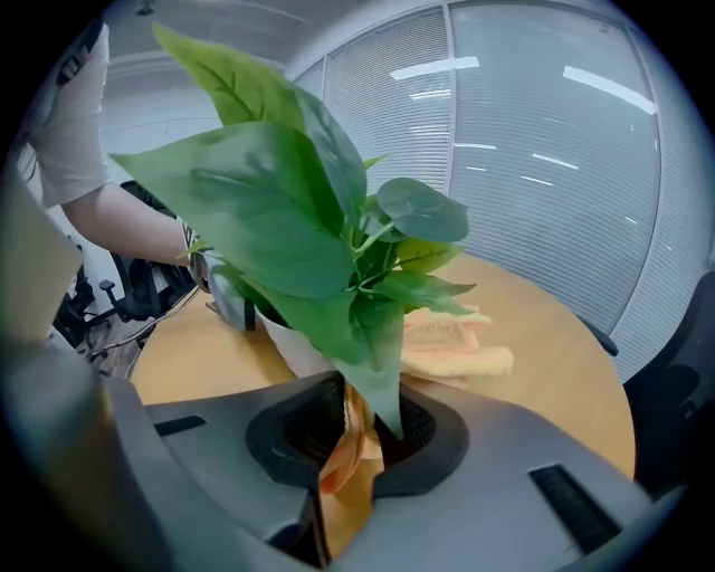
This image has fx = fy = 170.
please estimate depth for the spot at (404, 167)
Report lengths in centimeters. 84.3 cm.
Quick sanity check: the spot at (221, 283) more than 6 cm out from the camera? Yep.
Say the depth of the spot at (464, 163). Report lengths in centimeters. 64.4 cm.
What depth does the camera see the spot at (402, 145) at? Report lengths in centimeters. 79.9 cm or so.
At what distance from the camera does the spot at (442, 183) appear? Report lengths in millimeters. The spot at (442, 183) sits about 747 mm away.
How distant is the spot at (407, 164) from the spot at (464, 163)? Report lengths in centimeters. Looks like 31.6 cm.
